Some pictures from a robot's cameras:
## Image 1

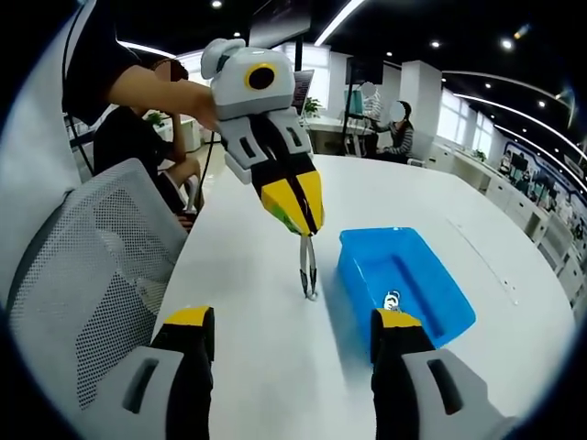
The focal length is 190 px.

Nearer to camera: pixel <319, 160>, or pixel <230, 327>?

pixel <230, 327>

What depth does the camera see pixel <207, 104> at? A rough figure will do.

18 cm

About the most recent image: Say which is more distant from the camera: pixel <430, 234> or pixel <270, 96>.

pixel <430, 234>

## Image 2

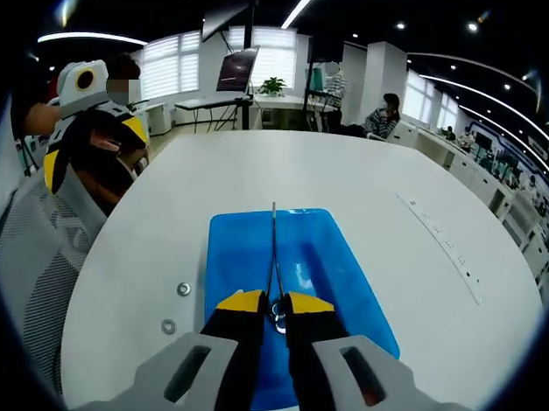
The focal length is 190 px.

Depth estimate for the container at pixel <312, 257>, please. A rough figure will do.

20 cm

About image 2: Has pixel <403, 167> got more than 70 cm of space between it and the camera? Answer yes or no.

no

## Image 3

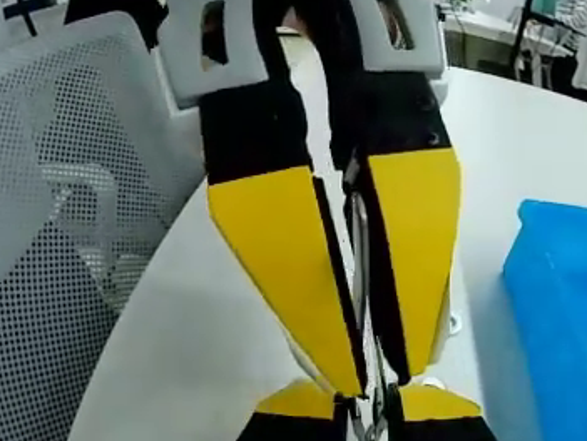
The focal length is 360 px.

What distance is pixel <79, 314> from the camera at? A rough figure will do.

20 cm

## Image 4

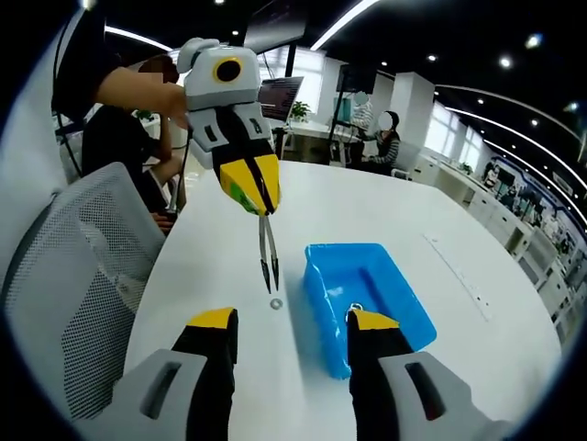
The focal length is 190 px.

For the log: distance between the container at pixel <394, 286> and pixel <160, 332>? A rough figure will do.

30 cm

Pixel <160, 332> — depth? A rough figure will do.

15 cm

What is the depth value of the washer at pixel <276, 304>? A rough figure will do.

23 cm

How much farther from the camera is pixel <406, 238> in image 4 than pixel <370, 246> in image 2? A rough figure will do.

18 cm

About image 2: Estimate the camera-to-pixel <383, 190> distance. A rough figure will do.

35 cm

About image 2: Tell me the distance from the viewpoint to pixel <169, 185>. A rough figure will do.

31 cm

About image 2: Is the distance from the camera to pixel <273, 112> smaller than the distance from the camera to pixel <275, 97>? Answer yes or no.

no

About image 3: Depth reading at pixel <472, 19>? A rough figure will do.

194 cm

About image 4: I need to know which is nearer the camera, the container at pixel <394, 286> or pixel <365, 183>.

the container at pixel <394, 286>

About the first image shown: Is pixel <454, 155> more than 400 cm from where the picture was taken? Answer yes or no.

no

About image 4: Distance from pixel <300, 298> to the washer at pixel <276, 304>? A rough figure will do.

3 cm

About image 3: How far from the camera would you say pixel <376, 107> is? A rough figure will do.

7 cm

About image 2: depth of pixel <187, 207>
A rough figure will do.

27 cm

